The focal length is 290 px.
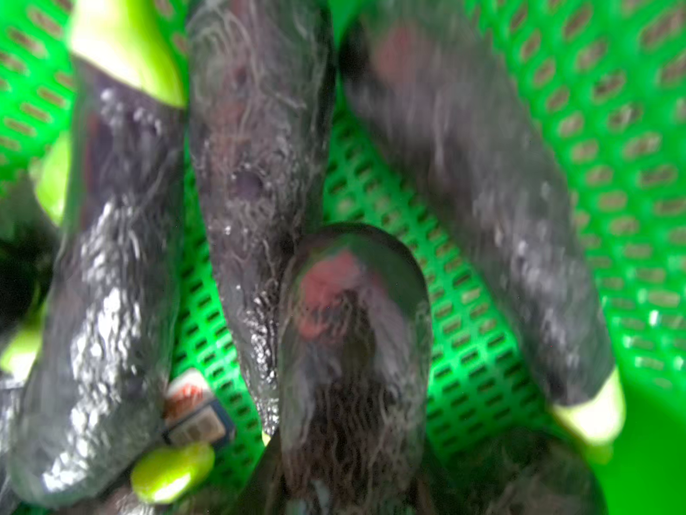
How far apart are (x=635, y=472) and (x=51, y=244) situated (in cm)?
20.8

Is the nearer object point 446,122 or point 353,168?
point 446,122

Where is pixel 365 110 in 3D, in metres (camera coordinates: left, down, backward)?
(-0.006, -0.038, -0.081)

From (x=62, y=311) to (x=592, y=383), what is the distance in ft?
0.507

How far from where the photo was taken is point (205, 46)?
0.065 meters

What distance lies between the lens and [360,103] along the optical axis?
8.1cm

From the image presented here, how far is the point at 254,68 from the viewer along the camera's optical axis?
65mm

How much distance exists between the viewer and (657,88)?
2.68 inches

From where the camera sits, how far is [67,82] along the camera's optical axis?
95mm

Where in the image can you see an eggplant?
(354, 338)

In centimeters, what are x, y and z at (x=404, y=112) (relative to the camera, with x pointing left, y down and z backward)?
(-1.6, -3.5, -7.5)

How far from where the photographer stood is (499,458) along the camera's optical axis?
0.356 ft

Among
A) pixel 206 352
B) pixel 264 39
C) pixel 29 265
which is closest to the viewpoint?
pixel 264 39

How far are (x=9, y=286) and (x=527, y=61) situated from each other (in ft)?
0.543

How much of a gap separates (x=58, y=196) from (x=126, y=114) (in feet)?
0.138

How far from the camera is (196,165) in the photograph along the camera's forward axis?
0.249 ft

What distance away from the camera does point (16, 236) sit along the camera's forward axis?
0.093 metres

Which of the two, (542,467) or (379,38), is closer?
(379,38)
